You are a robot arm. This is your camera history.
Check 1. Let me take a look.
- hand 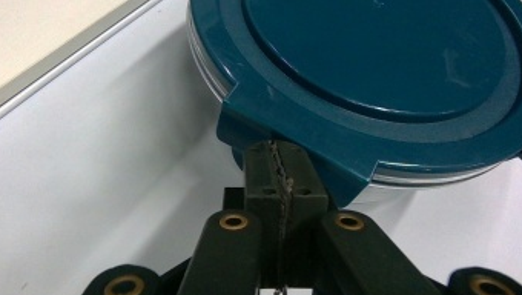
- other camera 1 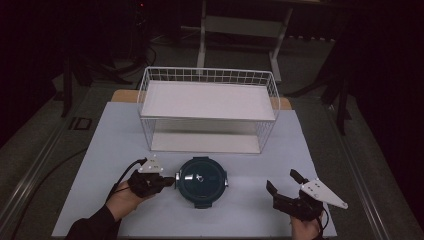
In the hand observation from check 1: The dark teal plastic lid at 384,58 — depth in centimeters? 10.8 centimetres.
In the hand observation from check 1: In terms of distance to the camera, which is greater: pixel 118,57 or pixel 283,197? Pixel 118,57 is further away.
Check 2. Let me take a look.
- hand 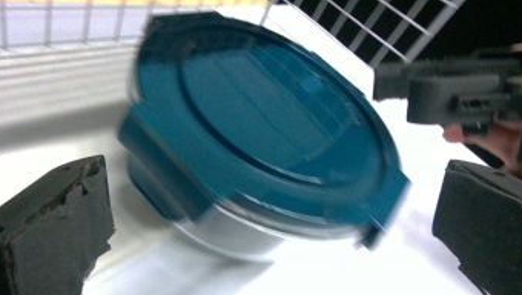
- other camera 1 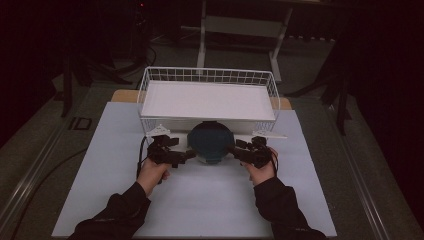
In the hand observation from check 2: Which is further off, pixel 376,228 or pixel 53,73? I think pixel 53,73.
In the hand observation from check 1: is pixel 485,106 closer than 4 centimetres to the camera No
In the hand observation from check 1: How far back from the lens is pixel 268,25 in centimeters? The depth is 10.6 centimetres.
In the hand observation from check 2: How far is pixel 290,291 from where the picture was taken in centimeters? Roughly 19.6 centimetres.
